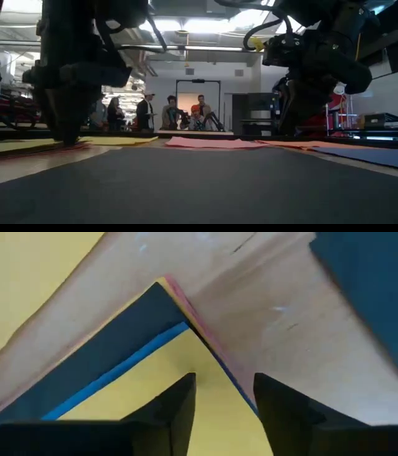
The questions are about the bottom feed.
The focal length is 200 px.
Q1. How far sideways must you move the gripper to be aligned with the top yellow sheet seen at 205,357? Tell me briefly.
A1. My estimate is 0.7cm to the left.

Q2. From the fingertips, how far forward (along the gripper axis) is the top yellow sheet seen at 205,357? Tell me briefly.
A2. Looks like 0.8cm.

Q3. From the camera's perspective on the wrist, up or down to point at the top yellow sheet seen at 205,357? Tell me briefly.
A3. Up from the camera's view.

